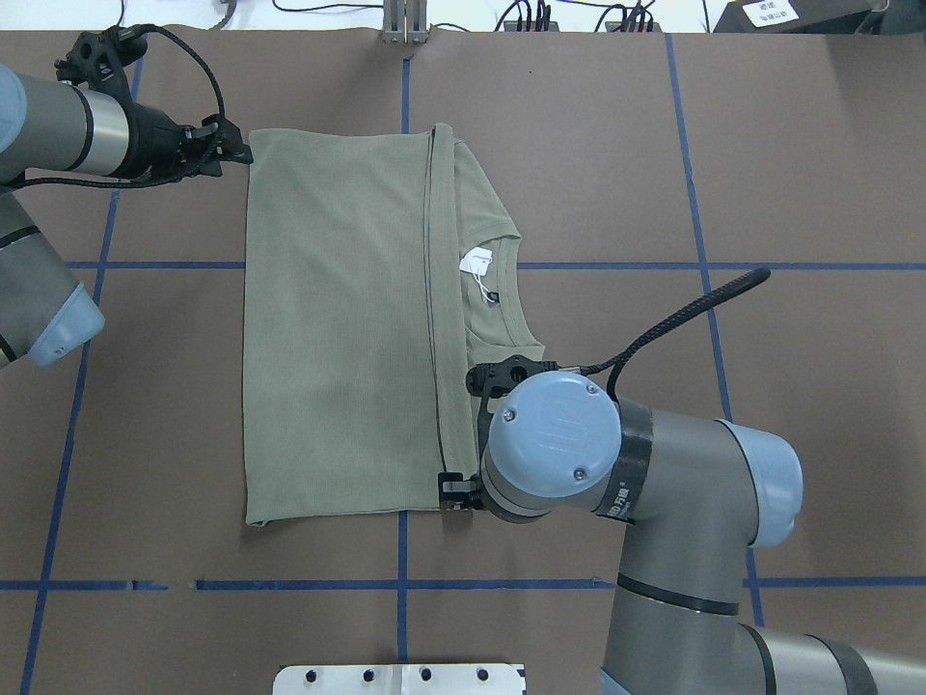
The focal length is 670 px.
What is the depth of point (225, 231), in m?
0.917
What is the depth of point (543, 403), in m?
0.412
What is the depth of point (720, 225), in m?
0.929
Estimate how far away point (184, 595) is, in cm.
75.2
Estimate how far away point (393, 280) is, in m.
0.880
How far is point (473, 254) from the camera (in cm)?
90.1
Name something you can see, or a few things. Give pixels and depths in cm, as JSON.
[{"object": "olive green long-sleeve shirt", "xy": [353, 235], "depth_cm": 90.2}, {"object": "aluminium frame post", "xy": [404, 21], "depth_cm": 99.1}, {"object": "white paper price tag", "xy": [476, 262], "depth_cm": 90.0}, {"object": "black labelled box", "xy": [759, 16], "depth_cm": 110.1}]
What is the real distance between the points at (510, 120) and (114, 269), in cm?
59.0
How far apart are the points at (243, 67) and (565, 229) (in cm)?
54.4
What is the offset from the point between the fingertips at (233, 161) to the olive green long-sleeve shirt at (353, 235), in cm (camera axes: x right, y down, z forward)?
13.2, 7.0, 10.1
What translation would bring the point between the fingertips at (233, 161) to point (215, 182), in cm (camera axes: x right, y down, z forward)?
-6.4, -0.9, 14.0
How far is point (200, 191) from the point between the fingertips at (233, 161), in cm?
15.9
